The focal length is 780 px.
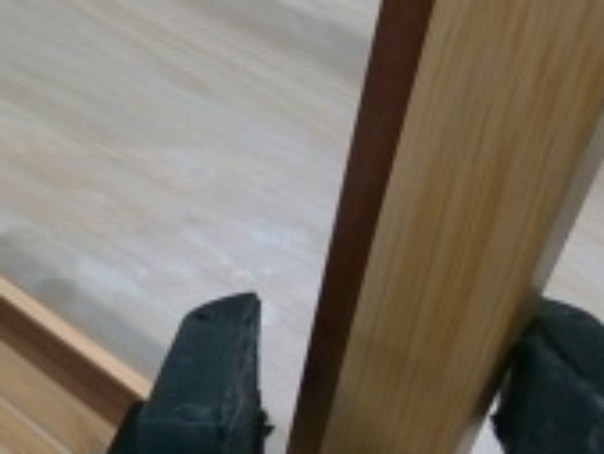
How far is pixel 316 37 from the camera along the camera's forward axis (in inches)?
13.82

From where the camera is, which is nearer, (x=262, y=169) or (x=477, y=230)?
(x=477, y=230)

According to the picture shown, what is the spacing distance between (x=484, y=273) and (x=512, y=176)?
0.034 ft

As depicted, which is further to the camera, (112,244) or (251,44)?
(251,44)

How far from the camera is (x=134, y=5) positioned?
374 millimetres

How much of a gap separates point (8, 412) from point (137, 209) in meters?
0.140

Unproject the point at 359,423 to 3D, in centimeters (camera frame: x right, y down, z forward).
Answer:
(0.7, 2.3, 9.0)

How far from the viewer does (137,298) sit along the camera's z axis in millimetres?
271

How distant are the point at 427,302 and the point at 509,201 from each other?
0.56 inches

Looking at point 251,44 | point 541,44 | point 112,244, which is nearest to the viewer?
point 541,44

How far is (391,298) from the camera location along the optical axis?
0.080m

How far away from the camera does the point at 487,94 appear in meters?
0.068

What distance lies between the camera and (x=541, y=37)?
64 millimetres

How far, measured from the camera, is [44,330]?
6.25 inches

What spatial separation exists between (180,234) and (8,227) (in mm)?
66

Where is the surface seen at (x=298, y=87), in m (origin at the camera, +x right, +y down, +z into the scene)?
(-0.001, -0.058, 0.332)

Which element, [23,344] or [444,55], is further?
[23,344]

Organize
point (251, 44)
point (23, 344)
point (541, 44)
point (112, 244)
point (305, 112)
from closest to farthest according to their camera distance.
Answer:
point (541, 44)
point (23, 344)
point (112, 244)
point (305, 112)
point (251, 44)

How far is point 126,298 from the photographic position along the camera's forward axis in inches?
10.69

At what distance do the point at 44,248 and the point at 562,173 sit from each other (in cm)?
25.0

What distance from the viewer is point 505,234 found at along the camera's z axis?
72 mm

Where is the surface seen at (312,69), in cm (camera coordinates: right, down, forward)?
(0.5, -6.6, 33.8)

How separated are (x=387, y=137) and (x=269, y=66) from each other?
0.903ft
